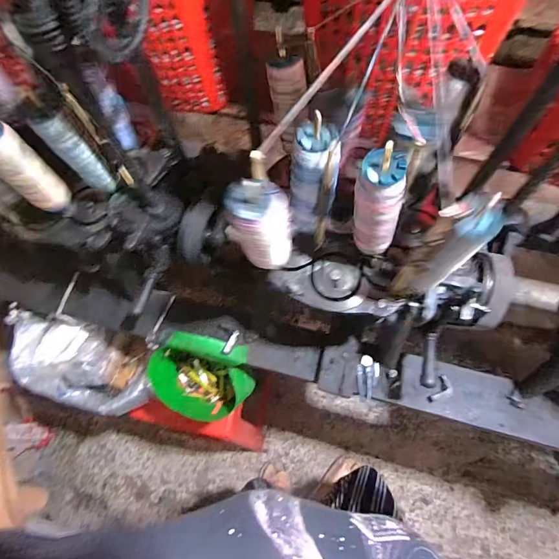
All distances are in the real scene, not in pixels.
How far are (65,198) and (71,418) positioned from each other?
103.6 cm

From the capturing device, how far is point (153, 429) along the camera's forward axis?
1.25 metres

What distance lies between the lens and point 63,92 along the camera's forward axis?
44.0 cm

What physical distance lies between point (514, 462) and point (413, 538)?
44.75 inches

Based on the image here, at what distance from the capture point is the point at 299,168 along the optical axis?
43.3 centimetres

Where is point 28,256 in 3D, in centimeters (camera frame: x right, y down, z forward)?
(-52.9, -4.8, 77.9)

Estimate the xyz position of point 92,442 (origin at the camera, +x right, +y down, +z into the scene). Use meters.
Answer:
(-0.622, 0.543, 1.226)

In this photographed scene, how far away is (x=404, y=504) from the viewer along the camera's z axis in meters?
1.15

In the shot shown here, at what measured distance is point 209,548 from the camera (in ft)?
0.85

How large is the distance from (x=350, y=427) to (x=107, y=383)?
2.598ft

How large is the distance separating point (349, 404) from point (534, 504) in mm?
612

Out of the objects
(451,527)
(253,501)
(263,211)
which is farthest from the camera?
(451,527)

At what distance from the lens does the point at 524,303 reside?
132.3 centimetres

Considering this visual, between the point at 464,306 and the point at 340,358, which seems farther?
the point at 340,358

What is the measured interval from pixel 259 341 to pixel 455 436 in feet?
2.87

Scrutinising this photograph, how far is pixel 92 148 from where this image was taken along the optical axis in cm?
50.9

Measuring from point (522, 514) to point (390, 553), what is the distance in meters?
1.18

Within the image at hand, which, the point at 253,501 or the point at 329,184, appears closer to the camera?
the point at 253,501

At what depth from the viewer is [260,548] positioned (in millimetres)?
268

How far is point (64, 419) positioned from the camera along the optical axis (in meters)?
1.28

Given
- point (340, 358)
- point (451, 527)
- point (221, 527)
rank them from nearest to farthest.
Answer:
point (221, 527), point (340, 358), point (451, 527)

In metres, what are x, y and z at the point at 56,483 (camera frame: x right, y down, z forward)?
(-0.710, 0.650, 1.175)

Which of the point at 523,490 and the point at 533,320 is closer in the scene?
the point at 523,490
